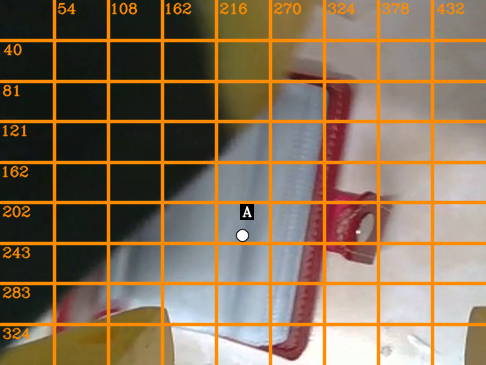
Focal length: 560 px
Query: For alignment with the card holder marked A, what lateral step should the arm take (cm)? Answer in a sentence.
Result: The lateral move that lines the hand up with the card holder marked A is 2.8 cm to the left.
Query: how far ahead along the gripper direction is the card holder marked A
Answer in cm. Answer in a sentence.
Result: The fingertips would draw level with the card holder marked A after a forward move of 10.3 cm.
